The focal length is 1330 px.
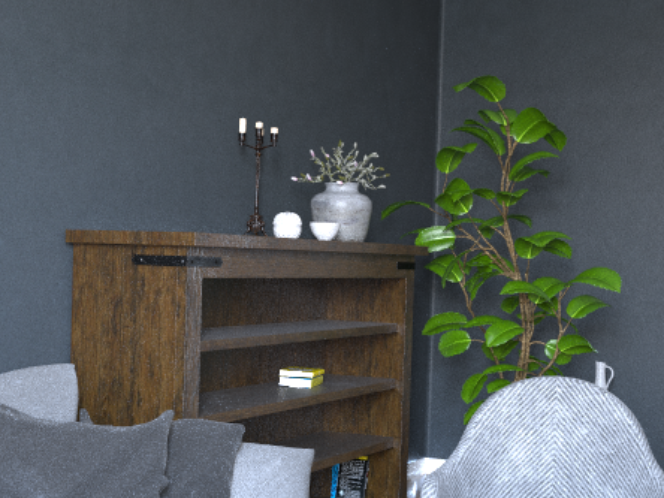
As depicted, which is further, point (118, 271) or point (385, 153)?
point (385, 153)

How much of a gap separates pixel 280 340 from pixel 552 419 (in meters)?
1.25

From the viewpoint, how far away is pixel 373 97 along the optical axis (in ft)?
20.2

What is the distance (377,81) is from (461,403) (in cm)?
177

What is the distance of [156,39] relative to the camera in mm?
4458

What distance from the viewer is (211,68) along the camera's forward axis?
4796 mm

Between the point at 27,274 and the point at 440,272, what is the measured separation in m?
2.54

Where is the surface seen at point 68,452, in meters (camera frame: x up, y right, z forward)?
(-0.47, -0.61, 3.06)

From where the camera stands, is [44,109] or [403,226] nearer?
[44,109]

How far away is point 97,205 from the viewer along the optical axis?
416cm

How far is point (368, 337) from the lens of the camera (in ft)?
18.3

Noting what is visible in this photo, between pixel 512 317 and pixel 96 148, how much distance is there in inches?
124

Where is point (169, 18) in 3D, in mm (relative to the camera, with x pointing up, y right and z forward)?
(781, -552, 4529)

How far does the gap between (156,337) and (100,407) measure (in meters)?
0.29

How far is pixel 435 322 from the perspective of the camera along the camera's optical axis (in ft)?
19.6

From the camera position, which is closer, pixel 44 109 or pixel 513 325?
pixel 44 109

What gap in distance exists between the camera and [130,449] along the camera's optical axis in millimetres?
3133

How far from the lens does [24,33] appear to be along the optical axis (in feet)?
12.5

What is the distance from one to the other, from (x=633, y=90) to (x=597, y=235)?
0.72 meters

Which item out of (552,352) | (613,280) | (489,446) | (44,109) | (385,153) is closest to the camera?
(489,446)

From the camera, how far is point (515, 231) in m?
6.76

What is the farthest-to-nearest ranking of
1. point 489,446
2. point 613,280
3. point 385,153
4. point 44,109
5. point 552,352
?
point 385,153 > point 552,352 > point 613,280 > point 44,109 > point 489,446

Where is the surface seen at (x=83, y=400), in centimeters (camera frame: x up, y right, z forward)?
(-46, -76, 399)
